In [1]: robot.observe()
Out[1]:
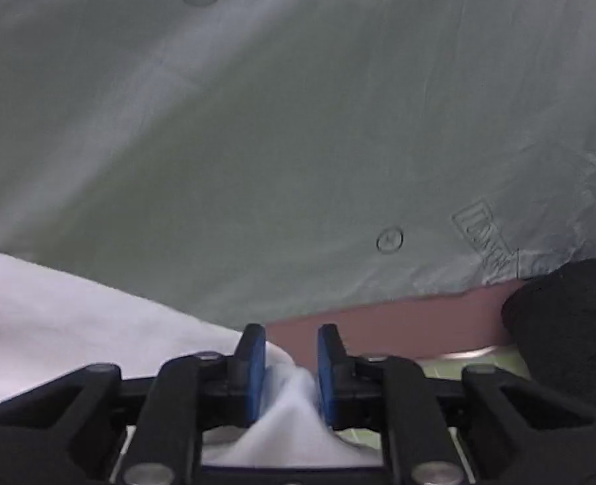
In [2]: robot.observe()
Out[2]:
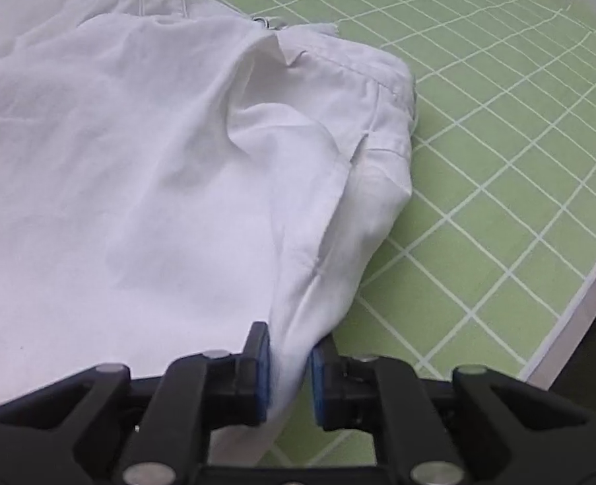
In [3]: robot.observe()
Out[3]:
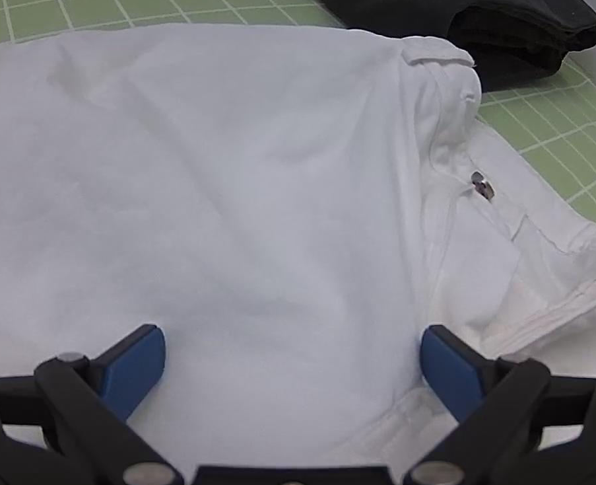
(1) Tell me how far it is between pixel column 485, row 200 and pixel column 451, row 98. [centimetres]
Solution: 5.7 cm
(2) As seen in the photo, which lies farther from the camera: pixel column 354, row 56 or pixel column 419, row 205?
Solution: pixel column 354, row 56
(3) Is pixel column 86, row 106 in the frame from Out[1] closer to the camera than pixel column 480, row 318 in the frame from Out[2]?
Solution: no
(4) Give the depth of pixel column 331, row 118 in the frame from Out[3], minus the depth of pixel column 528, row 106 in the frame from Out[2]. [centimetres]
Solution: -12.7 cm
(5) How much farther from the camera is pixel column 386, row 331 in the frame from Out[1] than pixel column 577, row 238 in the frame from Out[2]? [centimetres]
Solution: 23.0 cm
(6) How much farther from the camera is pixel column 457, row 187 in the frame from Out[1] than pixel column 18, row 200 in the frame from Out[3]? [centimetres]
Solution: 30.0 cm
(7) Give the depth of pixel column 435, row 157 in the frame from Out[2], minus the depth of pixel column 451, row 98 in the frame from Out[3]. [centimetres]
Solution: 6.2 cm
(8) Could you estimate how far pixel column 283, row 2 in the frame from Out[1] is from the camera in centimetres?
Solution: 31.8 cm
